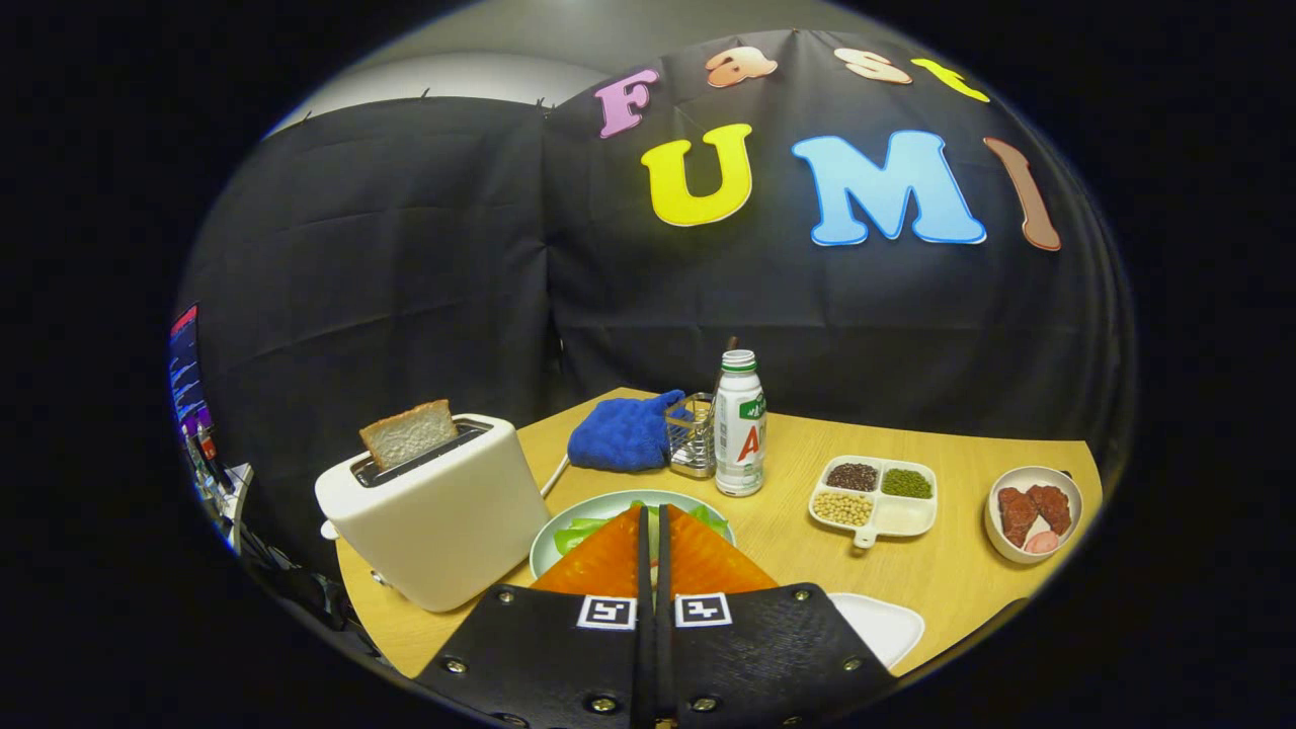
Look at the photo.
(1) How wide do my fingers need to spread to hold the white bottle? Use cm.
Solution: around 6.1 centimeters
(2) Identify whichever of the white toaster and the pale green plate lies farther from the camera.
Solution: the pale green plate
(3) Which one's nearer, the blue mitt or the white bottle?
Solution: the white bottle
